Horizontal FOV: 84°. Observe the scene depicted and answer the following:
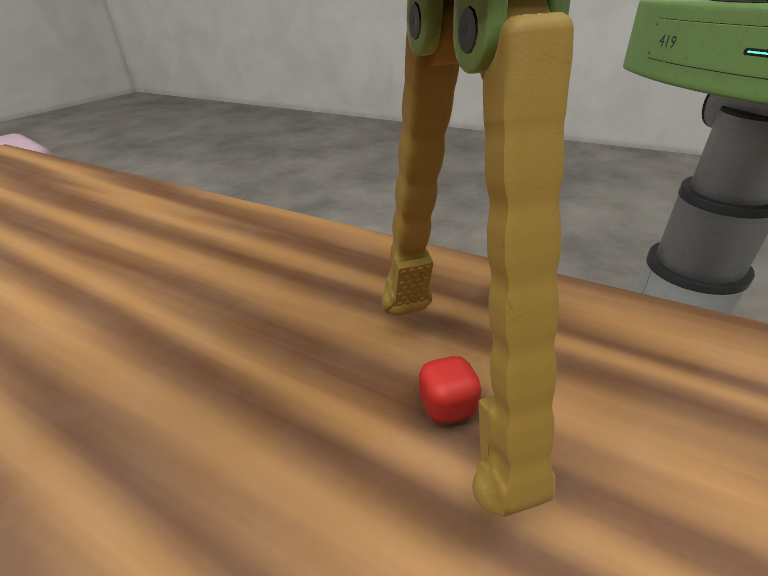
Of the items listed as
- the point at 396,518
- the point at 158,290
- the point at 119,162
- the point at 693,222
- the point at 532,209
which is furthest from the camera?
the point at 119,162

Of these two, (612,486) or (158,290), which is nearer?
(612,486)

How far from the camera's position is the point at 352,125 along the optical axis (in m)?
3.450

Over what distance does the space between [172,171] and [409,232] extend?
9.626 ft

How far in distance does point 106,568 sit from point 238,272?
19.5 centimetres

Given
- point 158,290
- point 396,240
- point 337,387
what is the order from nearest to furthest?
point 396,240 → point 337,387 → point 158,290

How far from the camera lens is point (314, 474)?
0.183 metres

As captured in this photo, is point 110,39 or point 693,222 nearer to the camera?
point 693,222

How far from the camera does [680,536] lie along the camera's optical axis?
0.520 ft

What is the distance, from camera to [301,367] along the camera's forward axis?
234 millimetres

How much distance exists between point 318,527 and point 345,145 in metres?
3.080

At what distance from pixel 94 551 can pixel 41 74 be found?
5.441 meters

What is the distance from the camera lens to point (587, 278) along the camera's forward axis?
1618mm

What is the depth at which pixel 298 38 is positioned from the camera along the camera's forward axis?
3557 millimetres

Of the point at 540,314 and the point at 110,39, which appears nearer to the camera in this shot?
the point at 540,314

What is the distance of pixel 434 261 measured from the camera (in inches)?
12.53

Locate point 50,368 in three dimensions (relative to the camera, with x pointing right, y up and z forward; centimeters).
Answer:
(-18.7, -4.5, 23.9)

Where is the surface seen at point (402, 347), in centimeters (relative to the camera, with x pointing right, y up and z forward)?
(1.1, -3.4, 24.5)

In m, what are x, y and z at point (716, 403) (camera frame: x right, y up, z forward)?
(0.161, -0.056, 0.207)

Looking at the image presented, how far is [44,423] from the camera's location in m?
0.209

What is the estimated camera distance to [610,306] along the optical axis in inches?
10.60

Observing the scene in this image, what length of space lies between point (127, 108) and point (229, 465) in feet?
16.504

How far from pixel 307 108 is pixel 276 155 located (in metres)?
1.225
